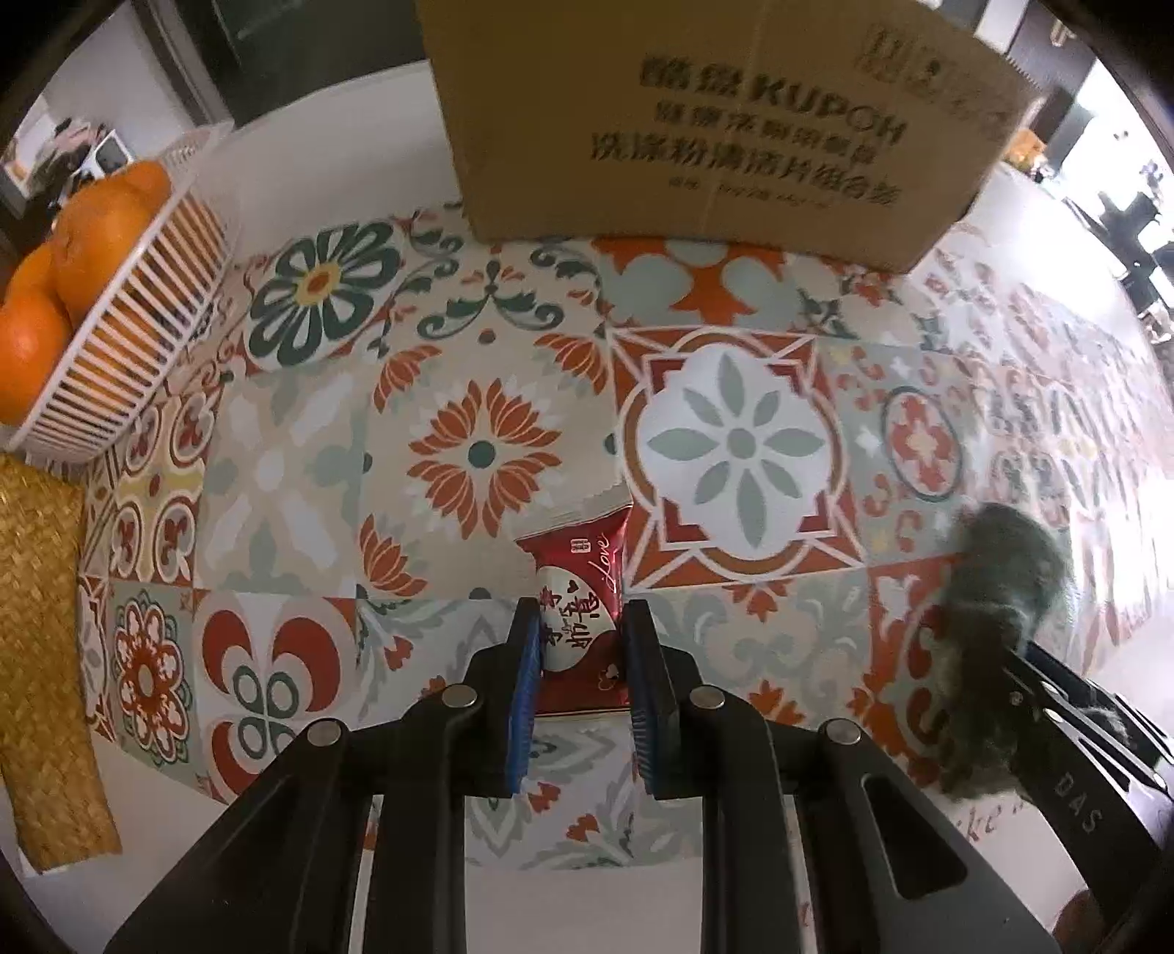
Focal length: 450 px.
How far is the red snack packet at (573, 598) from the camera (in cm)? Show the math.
Physical size: about 5.5 cm
Edges: (573, 511), (573, 712)
Size in the image = 712 - 511 = 201 px
Distance = focal length * physical size / size in the image = 450 * 5.5 / 201 = 12.3 cm
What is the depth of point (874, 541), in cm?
14.6
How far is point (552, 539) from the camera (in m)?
0.12
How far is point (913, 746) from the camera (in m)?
0.12
